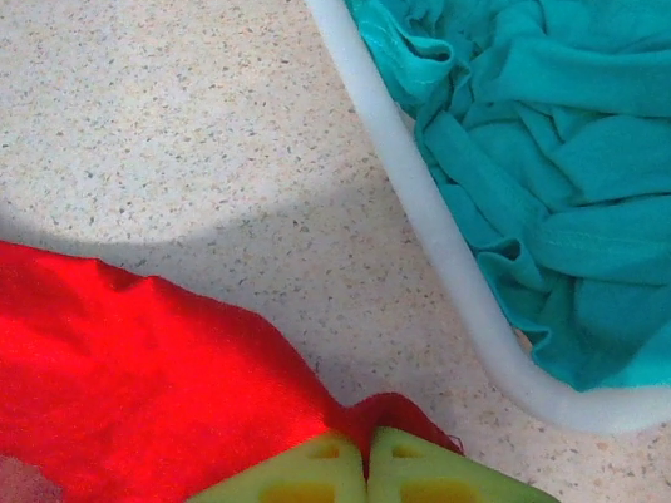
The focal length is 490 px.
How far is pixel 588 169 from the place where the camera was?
181 millimetres

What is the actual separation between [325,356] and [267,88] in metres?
0.18

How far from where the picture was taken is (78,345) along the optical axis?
26.9 cm

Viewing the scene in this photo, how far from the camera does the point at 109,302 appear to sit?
0.27 meters

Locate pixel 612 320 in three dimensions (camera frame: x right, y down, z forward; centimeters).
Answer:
(9.6, 2.4, 16.4)

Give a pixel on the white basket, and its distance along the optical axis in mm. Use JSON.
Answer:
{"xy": [435, 242], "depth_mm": 163}

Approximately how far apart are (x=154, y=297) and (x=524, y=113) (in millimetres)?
197

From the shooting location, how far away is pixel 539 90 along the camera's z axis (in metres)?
0.19

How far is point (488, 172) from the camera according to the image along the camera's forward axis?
0.20 metres

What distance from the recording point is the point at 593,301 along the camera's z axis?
171mm

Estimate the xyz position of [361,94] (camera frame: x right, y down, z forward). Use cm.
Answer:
(1.0, -5.8, 18.5)

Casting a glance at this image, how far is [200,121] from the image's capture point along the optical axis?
1.060ft

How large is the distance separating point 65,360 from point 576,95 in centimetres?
27.9

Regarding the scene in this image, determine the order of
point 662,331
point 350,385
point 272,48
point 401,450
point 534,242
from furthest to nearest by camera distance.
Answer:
point 272,48, point 350,385, point 534,242, point 662,331, point 401,450

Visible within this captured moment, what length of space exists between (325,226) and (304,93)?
0.09 metres

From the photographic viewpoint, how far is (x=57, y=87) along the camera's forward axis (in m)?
0.35

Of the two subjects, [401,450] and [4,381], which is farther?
[4,381]
